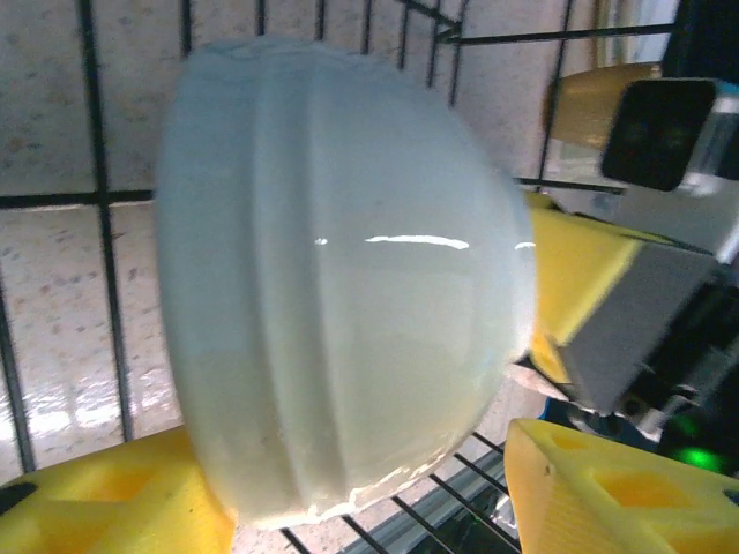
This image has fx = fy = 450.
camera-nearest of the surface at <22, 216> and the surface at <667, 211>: the surface at <22, 216>
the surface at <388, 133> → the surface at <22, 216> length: 4.5 in
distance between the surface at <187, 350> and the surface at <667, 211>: 6.1 in
